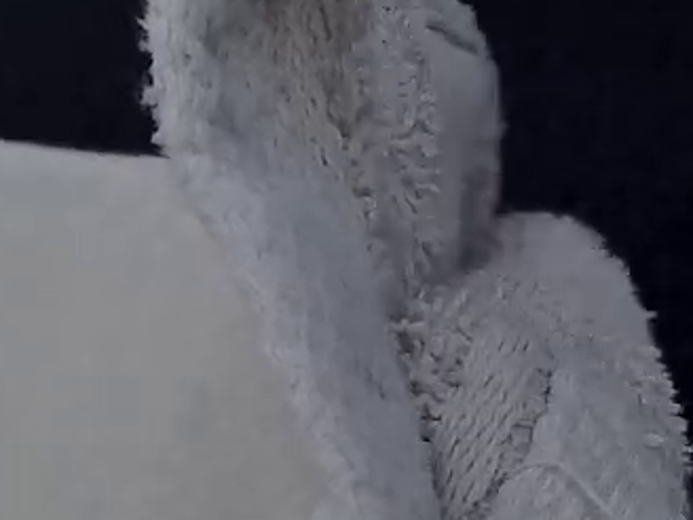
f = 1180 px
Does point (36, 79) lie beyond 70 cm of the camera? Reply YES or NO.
NO
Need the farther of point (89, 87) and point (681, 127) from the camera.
point (89, 87)
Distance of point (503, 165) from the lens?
approximately 23.5 cm
